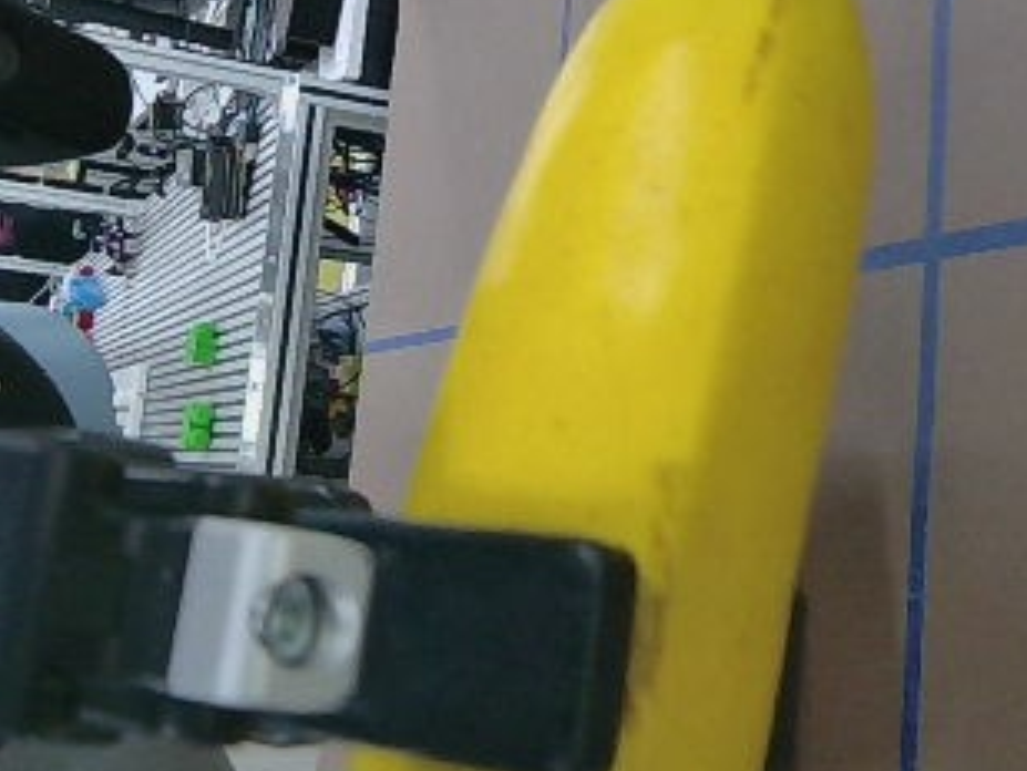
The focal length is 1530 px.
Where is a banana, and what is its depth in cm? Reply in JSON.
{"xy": [633, 397], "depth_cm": 14.5}
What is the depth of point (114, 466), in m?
0.148
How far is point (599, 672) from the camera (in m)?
0.132
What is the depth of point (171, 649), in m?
0.141
